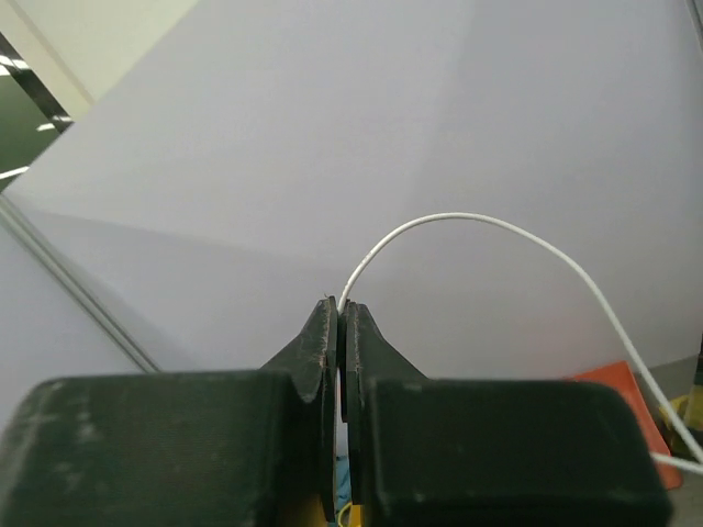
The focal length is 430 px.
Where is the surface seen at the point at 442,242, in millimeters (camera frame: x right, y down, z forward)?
(153, -36, 741)

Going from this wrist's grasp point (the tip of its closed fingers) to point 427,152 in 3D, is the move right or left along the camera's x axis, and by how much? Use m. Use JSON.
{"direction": "right", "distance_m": 0.121}

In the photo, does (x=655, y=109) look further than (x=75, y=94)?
No

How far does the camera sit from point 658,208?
0.642m

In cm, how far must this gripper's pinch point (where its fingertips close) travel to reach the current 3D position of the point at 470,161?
58.1

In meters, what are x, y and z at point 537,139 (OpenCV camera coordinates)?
(0.274, -0.183, 0.635)

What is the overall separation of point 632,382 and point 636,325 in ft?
0.322

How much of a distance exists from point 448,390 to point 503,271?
0.751m

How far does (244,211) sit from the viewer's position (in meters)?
0.798

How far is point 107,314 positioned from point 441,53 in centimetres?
89.8

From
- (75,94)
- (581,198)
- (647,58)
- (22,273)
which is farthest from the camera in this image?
(75,94)

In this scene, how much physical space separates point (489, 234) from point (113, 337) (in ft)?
2.833

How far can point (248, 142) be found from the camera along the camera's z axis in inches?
28.94

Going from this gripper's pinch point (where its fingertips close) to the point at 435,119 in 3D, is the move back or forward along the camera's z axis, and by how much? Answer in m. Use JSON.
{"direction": "forward", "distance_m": 0.504}

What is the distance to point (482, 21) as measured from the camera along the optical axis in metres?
0.584

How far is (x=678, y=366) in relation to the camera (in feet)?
2.443

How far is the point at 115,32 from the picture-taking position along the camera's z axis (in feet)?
6.145

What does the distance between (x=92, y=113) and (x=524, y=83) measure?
736 millimetres

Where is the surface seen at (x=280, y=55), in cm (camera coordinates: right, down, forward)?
(-11.2, -32.1, 66.2)

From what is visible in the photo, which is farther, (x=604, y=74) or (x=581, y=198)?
(x=581, y=198)

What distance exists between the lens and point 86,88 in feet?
6.667

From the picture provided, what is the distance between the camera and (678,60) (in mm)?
557

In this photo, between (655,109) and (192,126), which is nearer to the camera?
(655,109)

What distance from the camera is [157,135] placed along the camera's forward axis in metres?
0.766

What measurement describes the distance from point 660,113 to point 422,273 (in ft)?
1.380

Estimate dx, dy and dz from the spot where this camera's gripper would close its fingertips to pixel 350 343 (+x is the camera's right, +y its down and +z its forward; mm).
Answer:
(2, 1, -46)

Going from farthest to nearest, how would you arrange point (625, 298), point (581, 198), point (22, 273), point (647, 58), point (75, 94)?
point (75, 94) → point (22, 273) → point (625, 298) → point (581, 198) → point (647, 58)
